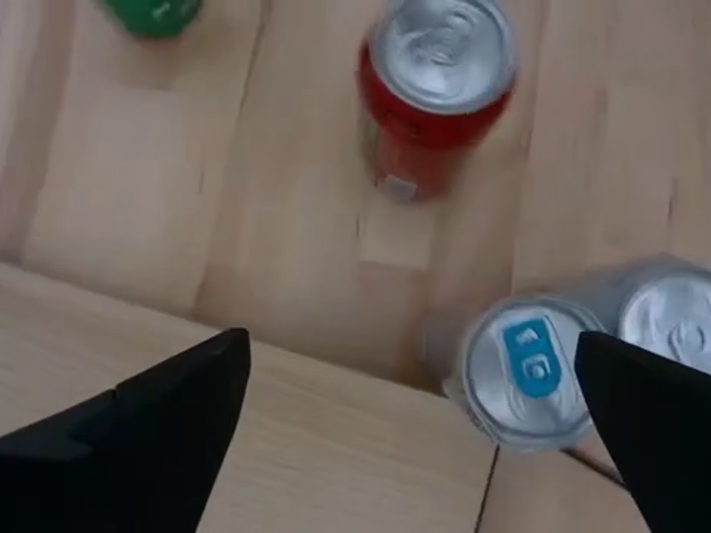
As a diptych made by cutting this image in two, which panel omits the silver-top pink can at [691, 323], right or left?
a: left
b: right
Answer: a
Should a rope on the blue-top can at [528, 370] be pulled leftwards to centre it in the frame?
a: yes
b: no
Answer: a
False or true: from the camera, it is false that the silver-top pink can at [691, 323] is right of the blue-top can at [528, 370]?
a: true
b: false
Answer: b
